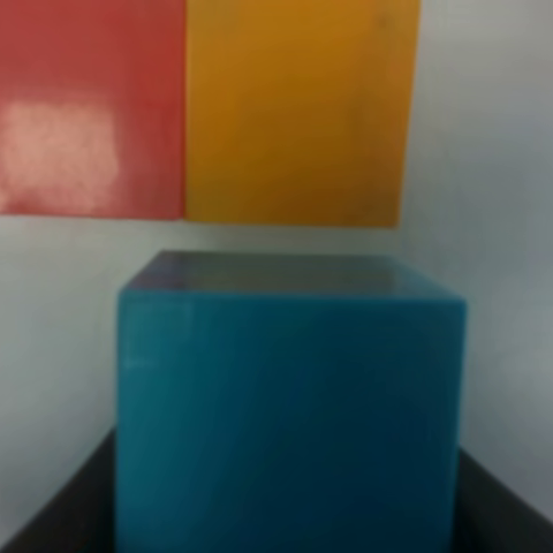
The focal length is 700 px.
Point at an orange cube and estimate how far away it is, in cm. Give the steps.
Location: (302, 112)
Edge pixels: (187, 111), (408, 113)
Apparent size = √((408 - 187)² + (113 - 111)²) = 221 px
Actual size ≈ 4.0 cm
Depth = focal length × actual size / apparent size = 700 × 4.0 / 221 = 12.7 cm
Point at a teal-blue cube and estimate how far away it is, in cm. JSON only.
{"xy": [290, 416], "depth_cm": 9.4}
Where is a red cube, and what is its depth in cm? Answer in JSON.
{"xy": [62, 110], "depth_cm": 12.4}
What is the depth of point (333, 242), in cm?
17.0
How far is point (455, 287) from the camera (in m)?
0.176
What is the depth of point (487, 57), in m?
0.166
